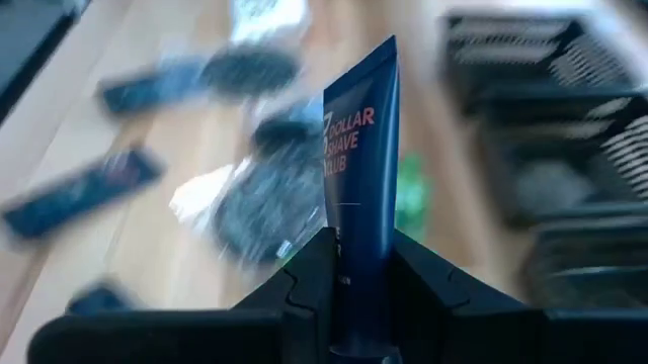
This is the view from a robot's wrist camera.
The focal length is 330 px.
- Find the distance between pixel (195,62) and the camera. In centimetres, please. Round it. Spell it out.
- Thirty-five centimetres.
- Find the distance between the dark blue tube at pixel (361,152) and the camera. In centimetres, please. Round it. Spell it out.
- Nine centimetres.
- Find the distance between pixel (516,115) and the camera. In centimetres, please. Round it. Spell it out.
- Twenty-eight centimetres.
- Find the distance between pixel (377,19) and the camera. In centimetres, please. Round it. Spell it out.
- Forty-two centimetres.
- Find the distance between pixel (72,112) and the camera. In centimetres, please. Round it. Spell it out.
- Thirty-one centimetres.
